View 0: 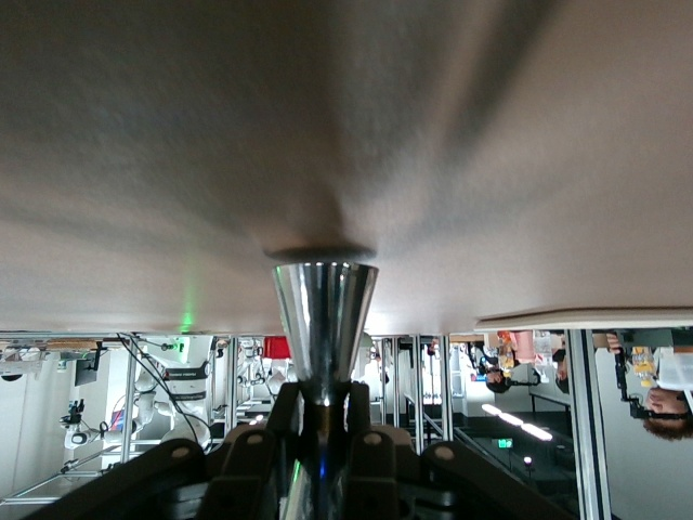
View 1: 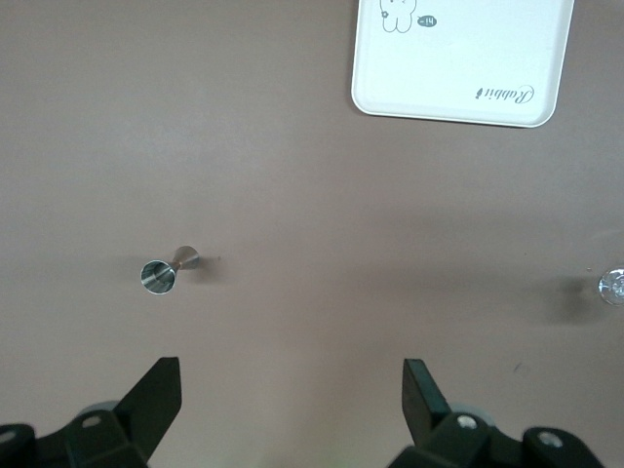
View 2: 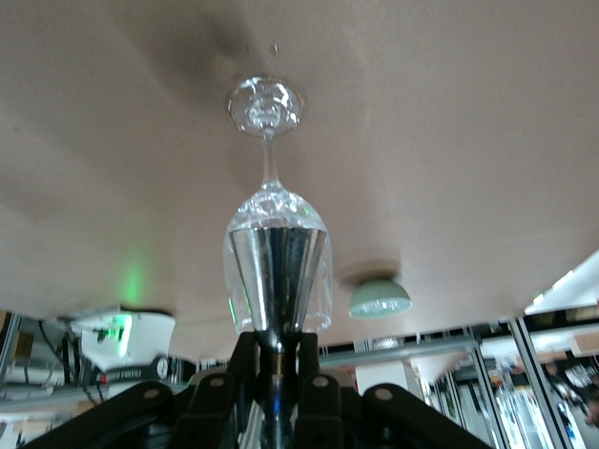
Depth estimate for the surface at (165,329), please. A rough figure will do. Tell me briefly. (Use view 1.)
I'd estimate 0.64 metres.
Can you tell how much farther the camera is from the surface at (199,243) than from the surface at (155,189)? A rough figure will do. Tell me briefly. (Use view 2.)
My estimate is 0.13 metres.
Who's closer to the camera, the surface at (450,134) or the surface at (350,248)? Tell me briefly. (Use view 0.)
The nearer one is the surface at (450,134).
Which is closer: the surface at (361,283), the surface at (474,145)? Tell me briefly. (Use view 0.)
Should be the surface at (474,145).
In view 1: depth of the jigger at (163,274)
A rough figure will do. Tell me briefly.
Estimated at 0.52 metres.
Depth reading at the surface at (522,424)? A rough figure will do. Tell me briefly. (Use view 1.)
0.66 metres.
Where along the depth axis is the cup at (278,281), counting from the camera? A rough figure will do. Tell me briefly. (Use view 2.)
The depth is 0.14 metres.
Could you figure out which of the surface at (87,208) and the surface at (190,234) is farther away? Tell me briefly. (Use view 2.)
It would be the surface at (190,234).
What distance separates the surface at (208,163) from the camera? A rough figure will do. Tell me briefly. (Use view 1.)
Roughly 0.59 metres.
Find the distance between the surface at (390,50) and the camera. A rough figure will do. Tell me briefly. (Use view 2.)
0.29 metres, roughly.
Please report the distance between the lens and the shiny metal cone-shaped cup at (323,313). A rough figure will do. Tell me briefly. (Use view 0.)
It's roughly 0.14 metres from the lens.
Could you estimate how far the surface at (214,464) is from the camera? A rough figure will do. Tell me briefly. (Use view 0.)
I'd estimate 0.11 metres.
